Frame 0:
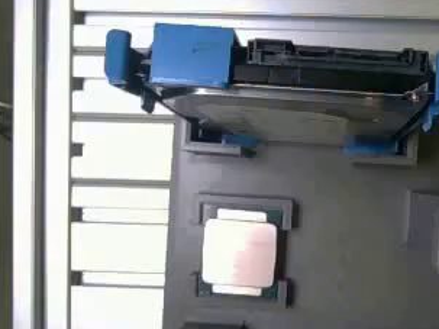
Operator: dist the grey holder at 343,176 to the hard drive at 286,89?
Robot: roughly 15.2 centimetres
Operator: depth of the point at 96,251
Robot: roughly 37.0 centimetres
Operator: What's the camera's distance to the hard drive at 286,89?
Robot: roughly 19.3 centimetres
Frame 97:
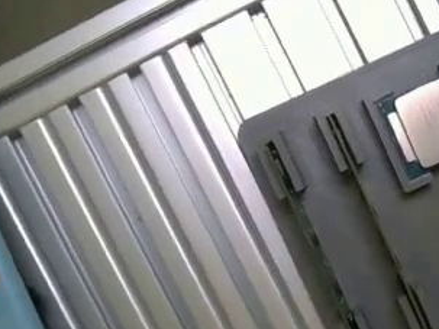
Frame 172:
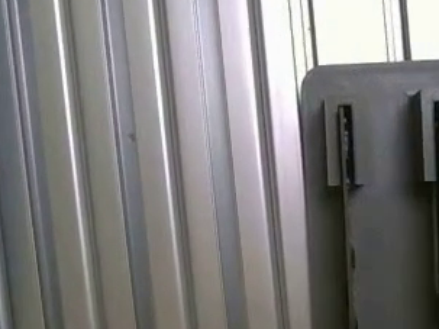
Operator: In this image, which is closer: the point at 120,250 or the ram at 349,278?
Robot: the ram at 349,278
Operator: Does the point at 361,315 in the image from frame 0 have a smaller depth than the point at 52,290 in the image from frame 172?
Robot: no
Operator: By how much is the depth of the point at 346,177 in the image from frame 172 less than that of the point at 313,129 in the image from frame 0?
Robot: 4.9 centimetres
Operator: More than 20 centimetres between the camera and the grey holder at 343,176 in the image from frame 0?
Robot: yes
